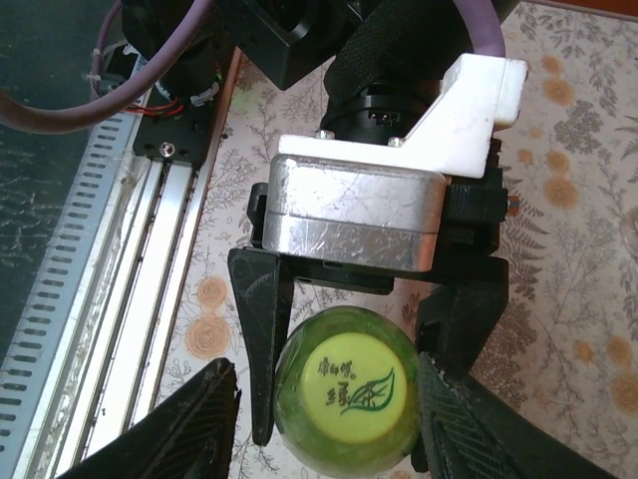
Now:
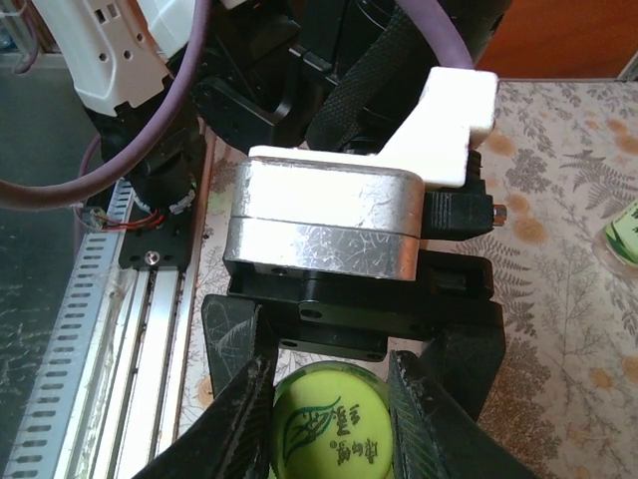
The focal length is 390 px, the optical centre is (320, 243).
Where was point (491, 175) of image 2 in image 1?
[539, 125]
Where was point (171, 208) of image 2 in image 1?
[193, 99]
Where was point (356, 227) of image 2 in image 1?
[382, 225]
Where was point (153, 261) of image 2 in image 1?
[167, 154]
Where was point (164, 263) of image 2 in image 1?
[179, 158]
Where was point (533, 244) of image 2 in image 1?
[560, 209]
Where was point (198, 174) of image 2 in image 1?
[225, 66]
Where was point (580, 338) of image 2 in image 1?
[576, 311]
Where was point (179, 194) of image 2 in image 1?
[203, 84]
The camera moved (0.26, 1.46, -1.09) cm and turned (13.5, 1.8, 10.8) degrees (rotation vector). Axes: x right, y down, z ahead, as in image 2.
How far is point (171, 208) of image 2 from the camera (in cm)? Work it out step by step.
Same point in image 1: (193, 99)
Lens distortion: small
Corrected for the turn = (193, 99) rotated by (-13.5, -1.8, -10.8) degrees = (170, 221)
Disparity in y = 221 - 208 = 13 px
Pixels from centre = 221 - 243 = -22 px
Depth = (focal length * move down - pixels from centre * move ahead) / disparity = (390 * 1.46 - (-22) * (-1.09)) / 13 = (569.4 - 23.98) / 13 = 545.42 / 13 = 42.0 cm
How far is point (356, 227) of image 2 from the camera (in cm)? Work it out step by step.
Same point in image 1: (382, 225)
Lens distortion: small
Corrected for the turn = (382, 225) rotated by (-13.5, -1.8, -10.8) degrees = (374, 307)
Disparity in y = 307 - 227 = 80 px
Pixels from centre = 307 - 243 = 64 px
Depth = (focal length * move down - pixels from centre * move ahead) / disparity = (390 * 1.46 - 64 * (-1.09)) / 80 = (569.4 - (-69.76)) / 80 = 639.16 / 80 = 8.0 cm
